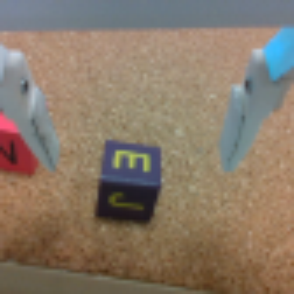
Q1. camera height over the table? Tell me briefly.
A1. It's 19.2 centimeters up.

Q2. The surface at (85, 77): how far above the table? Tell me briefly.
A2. Its height is 0.0 centimeters.

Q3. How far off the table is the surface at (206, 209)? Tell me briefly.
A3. It's 0.0 centimeters up.

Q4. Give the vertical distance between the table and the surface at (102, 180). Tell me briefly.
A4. Its height is 3.2 centimeters.

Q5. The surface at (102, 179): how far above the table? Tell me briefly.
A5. It's 3.3 centimeters up.

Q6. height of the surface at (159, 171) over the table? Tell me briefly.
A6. It's 3.5 centimeters up.

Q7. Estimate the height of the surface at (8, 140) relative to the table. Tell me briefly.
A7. Its height is 2.8 centimeters.

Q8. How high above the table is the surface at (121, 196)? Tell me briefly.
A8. It's 2.1 centimeters up.

